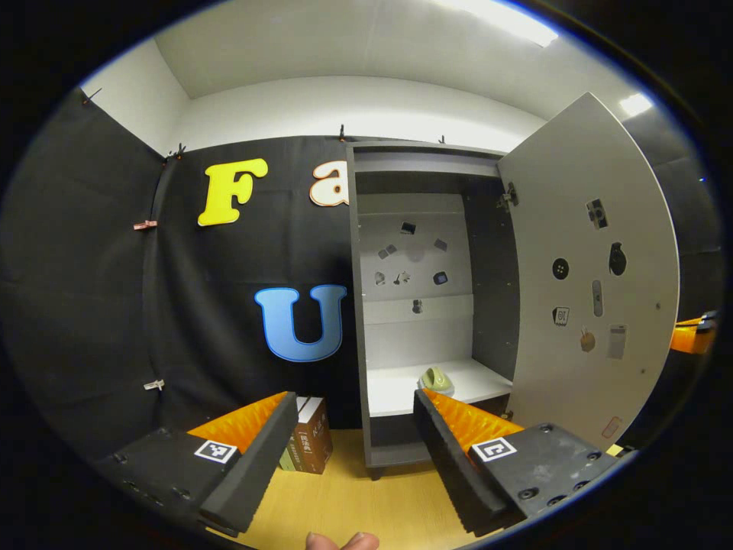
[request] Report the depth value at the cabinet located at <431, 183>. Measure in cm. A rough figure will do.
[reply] The camera is 62 centimetres from the cabinet located at <431, 183>.
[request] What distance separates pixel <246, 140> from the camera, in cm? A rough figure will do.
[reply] About 82 centimetres from the camera.
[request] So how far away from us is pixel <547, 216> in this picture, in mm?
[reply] 357 millimetres from the camera.
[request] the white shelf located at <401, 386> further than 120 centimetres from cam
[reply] no
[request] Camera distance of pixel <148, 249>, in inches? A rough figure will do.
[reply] Maybe 25 inches.
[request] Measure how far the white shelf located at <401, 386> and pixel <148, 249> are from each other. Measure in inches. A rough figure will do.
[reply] The distance is about 40 inches.
